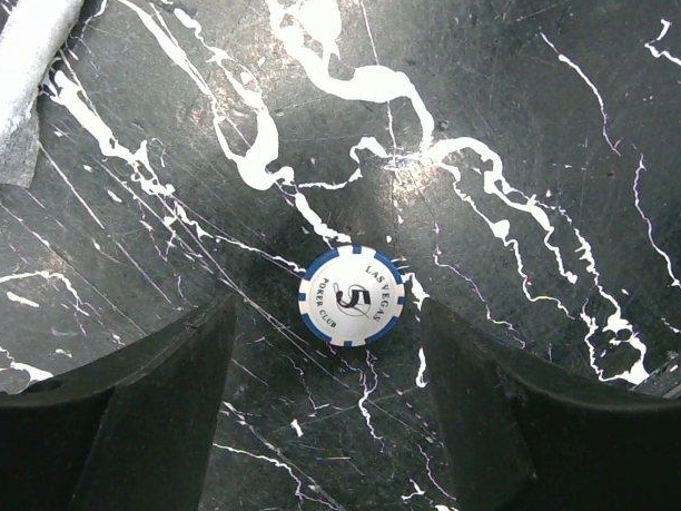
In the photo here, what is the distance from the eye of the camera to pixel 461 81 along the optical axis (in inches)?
5.87

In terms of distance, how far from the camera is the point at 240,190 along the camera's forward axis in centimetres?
15.1

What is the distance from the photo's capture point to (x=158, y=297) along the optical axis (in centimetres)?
15.8

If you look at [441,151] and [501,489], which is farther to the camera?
[441,151]

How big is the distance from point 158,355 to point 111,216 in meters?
0.079

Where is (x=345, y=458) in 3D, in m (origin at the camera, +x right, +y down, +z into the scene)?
(0.002, 0.088, 0.188)

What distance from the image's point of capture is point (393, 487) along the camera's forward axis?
0.195 m

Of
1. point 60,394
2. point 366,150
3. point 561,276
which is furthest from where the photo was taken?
point 561,276

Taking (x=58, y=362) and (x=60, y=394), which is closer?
(x=60, y=394)

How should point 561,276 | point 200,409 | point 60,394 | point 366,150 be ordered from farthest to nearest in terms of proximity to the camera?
point 561,276 → point 366,150 → point 200,409 → point 60,394

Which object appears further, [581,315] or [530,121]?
[581,315]

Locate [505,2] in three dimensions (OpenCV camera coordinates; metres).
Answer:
(0.055, -0.084, 0.144)

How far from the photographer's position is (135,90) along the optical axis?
138 millimetres

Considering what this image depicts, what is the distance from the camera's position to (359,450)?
187 mm

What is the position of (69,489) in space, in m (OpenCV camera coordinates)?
(-0.038, 0.033, 0.060)

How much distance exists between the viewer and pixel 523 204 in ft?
0.539

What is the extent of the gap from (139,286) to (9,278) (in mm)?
45

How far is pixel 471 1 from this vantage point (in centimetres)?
14.2

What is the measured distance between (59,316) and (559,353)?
0.651ft

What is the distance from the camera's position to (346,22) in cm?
14.0

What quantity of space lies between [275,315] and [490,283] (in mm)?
85

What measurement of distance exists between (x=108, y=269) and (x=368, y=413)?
0.116m

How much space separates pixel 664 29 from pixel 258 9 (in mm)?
139
